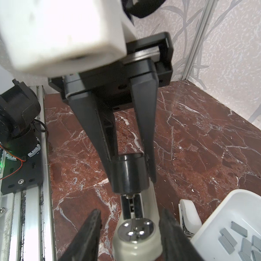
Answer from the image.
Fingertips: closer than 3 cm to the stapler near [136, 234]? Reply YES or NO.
YES

